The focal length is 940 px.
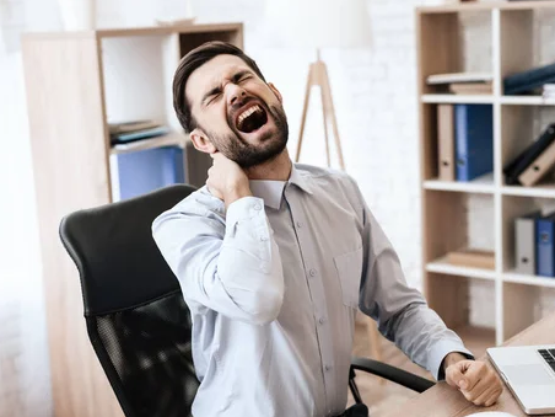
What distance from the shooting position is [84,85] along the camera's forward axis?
3090mm

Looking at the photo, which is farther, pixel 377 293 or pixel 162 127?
pixel 162 127

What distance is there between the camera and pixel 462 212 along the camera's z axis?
174 inches

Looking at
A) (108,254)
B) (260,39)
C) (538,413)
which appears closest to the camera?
(538,413)

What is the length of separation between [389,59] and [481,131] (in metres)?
0.60

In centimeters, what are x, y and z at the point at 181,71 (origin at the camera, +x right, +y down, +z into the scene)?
(-20, -28, 197)

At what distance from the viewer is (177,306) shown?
2114mm

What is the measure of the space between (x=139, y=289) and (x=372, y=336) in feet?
7.08

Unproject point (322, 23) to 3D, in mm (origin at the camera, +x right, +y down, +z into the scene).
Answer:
(171, -704, 3612)

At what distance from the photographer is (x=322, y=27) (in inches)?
142

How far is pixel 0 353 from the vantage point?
3.34 m

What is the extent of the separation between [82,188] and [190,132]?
127cm

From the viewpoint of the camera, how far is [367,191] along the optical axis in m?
4.62

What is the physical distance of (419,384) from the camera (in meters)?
2.02

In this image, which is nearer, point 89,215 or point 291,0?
point 89,215

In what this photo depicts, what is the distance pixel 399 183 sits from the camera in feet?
14.8

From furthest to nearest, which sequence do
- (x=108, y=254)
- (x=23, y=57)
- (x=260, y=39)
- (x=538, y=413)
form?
(x=260, y=39), (x=23, y=57), (x=108, y=254), (x=538, y=413)

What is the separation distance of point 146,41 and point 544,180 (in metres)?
1.74

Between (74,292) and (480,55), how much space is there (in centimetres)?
211

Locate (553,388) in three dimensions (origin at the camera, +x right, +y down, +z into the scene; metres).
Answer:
(0.52, 0.34, 1.78)

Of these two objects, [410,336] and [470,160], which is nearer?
[410,336]

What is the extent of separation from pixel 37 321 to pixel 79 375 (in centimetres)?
27

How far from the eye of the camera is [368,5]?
441cm
